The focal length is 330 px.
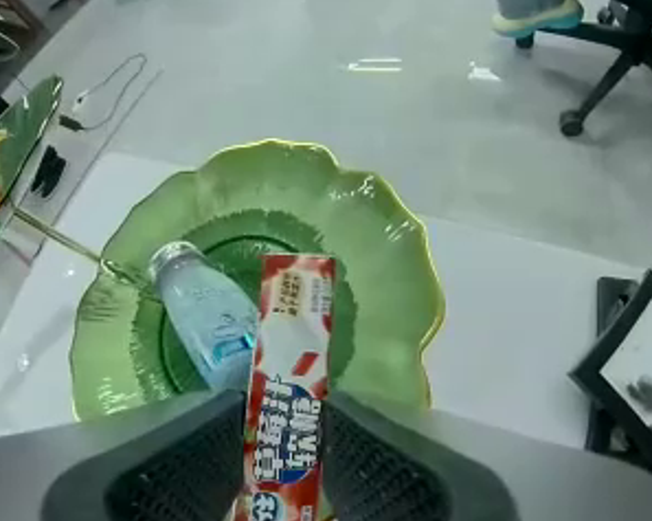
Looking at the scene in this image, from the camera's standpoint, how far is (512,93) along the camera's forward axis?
841 millimetres

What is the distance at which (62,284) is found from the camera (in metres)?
0.440

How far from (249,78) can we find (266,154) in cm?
128.5

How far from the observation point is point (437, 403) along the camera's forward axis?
261 mm

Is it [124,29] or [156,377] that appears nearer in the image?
[156,377]

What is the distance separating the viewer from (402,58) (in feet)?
3.345

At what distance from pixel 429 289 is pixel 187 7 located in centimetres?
269.8

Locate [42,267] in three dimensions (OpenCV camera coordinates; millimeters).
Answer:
(-506, 22, 475)

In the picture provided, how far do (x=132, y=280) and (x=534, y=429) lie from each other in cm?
31.2

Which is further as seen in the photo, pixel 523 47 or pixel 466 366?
pixel 523 47

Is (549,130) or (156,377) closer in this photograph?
(156,377)

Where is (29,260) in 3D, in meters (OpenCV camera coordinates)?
(-1.403, 0.030, 1.229)

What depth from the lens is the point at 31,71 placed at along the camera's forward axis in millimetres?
2190

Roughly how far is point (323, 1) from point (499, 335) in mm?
1683

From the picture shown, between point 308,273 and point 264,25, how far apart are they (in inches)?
68.74

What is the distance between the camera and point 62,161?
4.720ft

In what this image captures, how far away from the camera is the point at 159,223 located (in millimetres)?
195

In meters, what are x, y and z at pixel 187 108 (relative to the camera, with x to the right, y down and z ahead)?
(-0.595, -0.659, 1.275)

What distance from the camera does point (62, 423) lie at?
1.138 feet

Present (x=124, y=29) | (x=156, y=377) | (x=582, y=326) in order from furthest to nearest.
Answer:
(x=124, y=29), (x=582, y=326), (x=156, y=377)

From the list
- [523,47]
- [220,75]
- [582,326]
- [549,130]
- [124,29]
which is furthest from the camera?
[124,29]

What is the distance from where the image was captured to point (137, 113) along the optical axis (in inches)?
55.54

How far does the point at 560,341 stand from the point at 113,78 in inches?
98.61
